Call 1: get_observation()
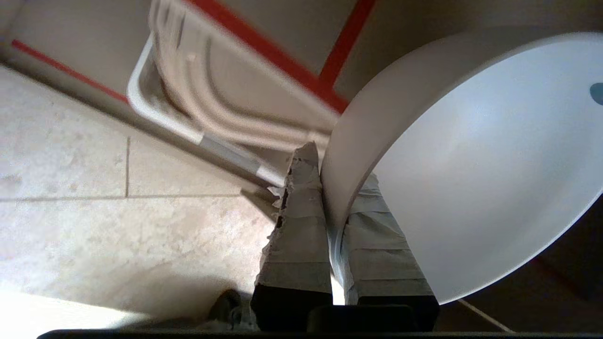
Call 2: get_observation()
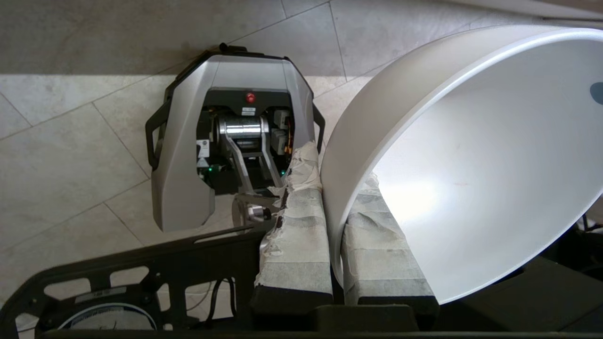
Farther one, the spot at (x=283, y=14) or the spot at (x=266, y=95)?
The spot at (x=283, y=14)
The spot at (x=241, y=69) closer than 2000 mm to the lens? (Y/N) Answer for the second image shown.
Y
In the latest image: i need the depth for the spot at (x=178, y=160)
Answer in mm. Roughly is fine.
919 mm
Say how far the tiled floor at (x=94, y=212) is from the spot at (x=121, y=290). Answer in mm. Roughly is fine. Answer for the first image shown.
171 mm
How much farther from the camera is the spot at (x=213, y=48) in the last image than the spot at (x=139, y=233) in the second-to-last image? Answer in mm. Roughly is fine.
406 mm
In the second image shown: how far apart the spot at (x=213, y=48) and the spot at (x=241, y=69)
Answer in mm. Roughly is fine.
200 mm
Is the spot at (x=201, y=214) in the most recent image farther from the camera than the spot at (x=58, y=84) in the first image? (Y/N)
Y
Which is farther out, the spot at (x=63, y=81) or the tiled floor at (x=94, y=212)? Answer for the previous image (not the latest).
The tiled floor at (x=94, y=212)
